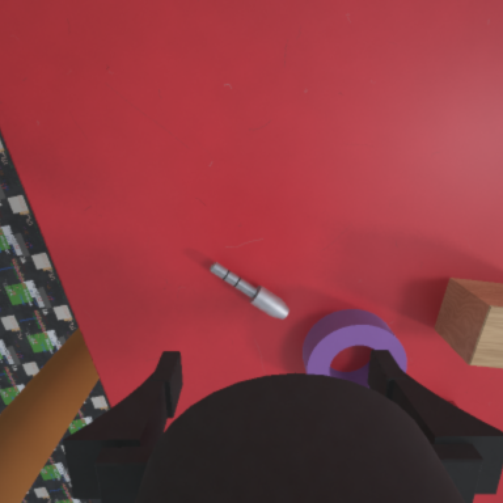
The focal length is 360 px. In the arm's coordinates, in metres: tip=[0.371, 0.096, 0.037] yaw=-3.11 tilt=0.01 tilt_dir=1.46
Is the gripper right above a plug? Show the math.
Plug: pixel (256, 294)
Going straight down, the gripper lands at: (268, 303)
Offset right in the image ~ -0.007 m
Offset up in the image ~ 0.004 m
Image right, in the arm's axes = (cos(yaw), sin(yaw)) = (cos(-3.11), sin(-3.11)) = (-1.000, -0.032)
Image up, in the arm's axes = (-sin(yaw), cos(yaw)) = (0.032, -1.000)
Move = offset right * image right + offset up * image up = -0.007 * (-1.000, -0.032) + 0.004 * (0.032, -1.000) = (0.007, -0.004) m
Goal = tip + move = (0.371, 0.096) + (0.007, -0.004) = (0.378, 0.092) m
Distance to move = sqrt(0.007**2 + (-0.004)**2) = 0.008 m
Lined up (within 0.02 m)? 0.008 < 0.02, so yes
